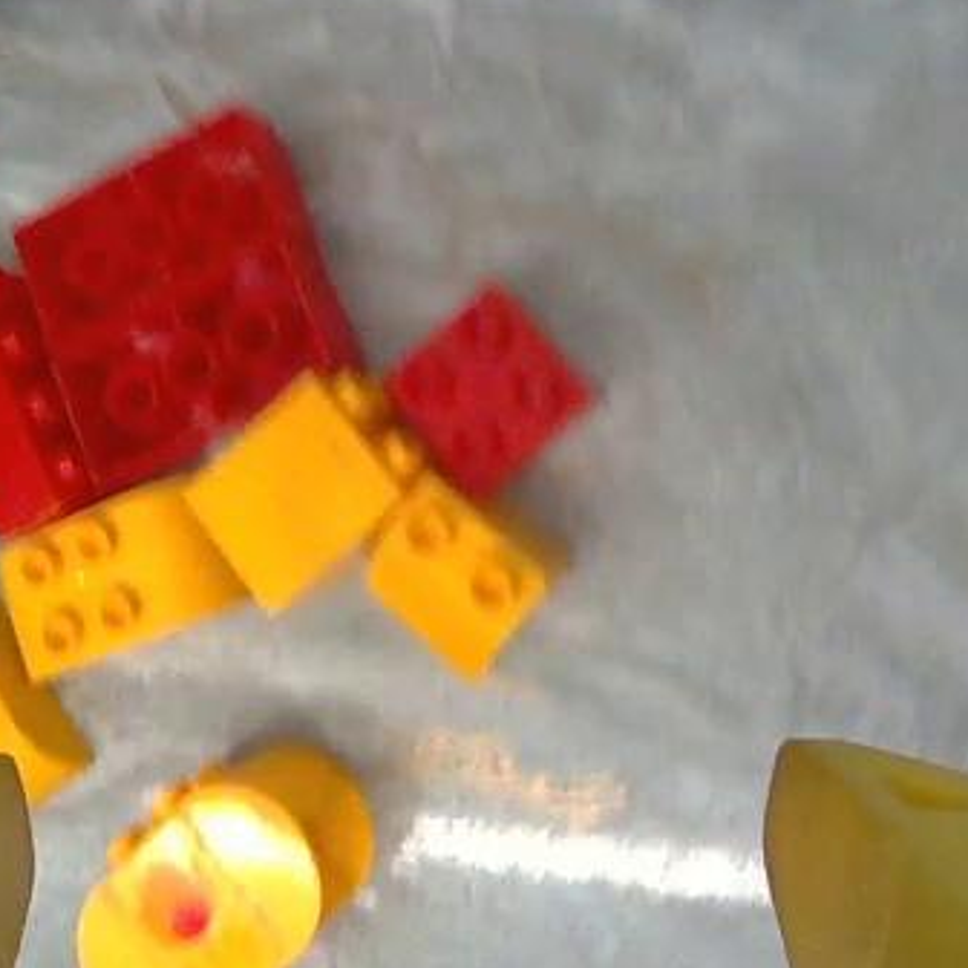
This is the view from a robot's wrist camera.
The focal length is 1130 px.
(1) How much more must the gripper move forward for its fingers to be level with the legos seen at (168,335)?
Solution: 16.0 cm
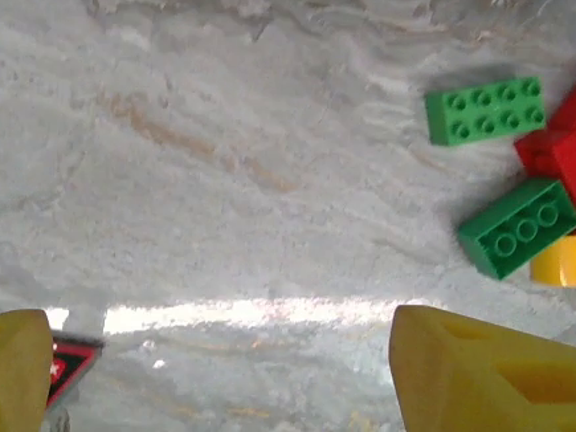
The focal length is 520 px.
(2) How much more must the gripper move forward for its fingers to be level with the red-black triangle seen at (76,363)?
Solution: 13.6 cm
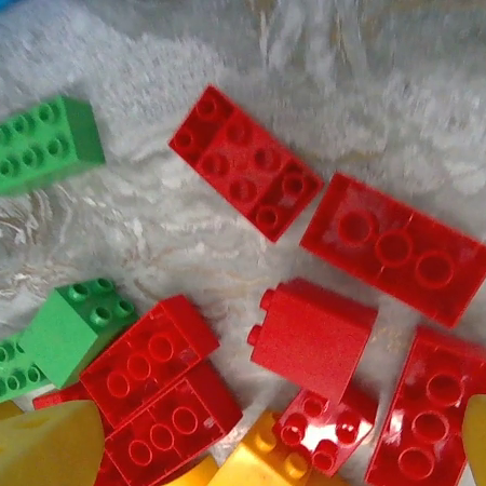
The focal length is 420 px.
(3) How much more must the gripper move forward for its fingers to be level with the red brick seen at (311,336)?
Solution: 6.0 cm
